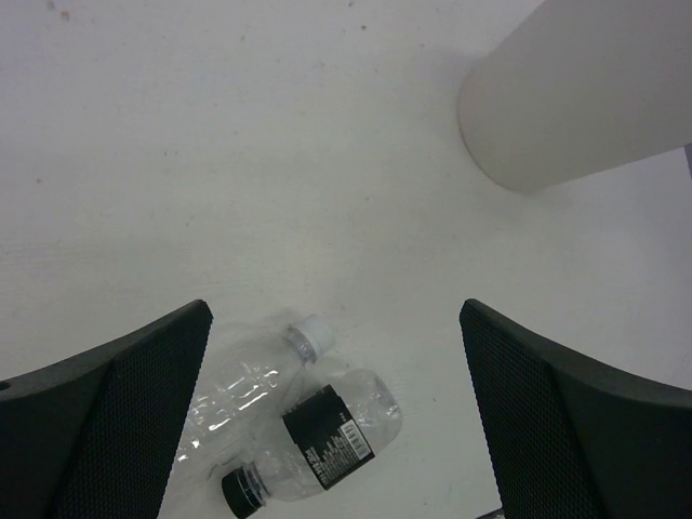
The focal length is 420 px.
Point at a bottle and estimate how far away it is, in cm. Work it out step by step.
Location: (332, 433)
Edge pixels: (285, 414), (333, 484)
Span in pixels = sqrt((333 - 285)^2 + (484 - 414)^2) = 85 px
Physical span: about 5.7 cm
Distance = focal length * physical span / span in pixels = 420 * 5.7 / 85 = 28.2 cm
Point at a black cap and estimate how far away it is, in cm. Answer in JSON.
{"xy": [239, 494], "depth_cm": 28.5}
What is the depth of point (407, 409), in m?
0.377
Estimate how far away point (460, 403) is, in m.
0.401
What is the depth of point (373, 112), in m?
0.415
